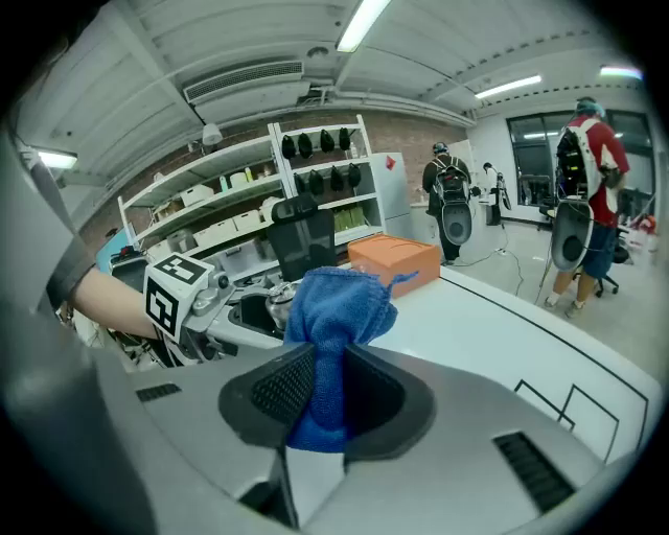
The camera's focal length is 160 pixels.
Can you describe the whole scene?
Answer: A gripper is holding a piece of fabric over a white table in a bright workshop-like room. Shelves with boxes and dark items stand against a brick wall behind the table. On the right, people wearing backpack-like gear stand with their backs to the camera.
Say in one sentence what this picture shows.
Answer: It shows a wide-angle view from a gripper at a white table, with shelves and several people in the room behind.
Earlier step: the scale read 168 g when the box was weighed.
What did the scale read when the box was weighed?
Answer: 168 g
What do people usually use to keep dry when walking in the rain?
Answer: An umbrella or a raincoat
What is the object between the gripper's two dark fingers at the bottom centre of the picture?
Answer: It is a blue cloth.
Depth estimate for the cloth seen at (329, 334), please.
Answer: Around 9.9 cm
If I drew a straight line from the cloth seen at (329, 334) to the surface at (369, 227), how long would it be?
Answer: Around 202.8 cm
